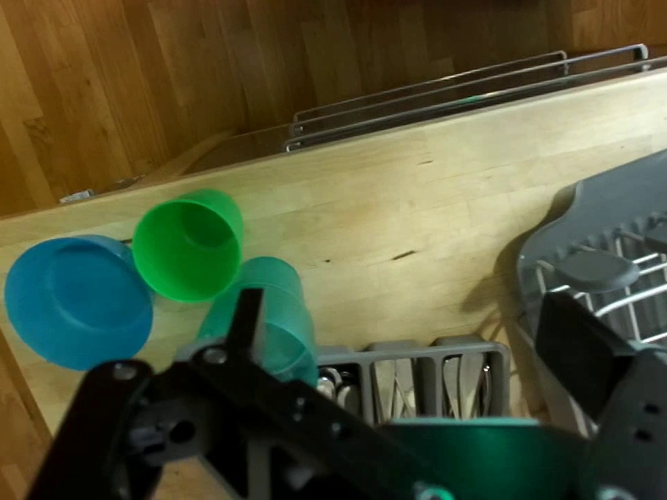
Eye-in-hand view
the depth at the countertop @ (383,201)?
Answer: 43.1 cm
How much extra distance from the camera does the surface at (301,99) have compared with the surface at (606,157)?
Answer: 82.3 cm
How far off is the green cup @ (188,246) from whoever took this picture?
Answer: 42.1 cm
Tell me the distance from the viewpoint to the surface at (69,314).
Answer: 44.9 cm
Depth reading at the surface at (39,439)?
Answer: 154.0 cm
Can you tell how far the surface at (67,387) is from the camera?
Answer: 47.7 cm
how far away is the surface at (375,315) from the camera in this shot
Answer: 46.7 cm
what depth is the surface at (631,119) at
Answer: 41.9 cm
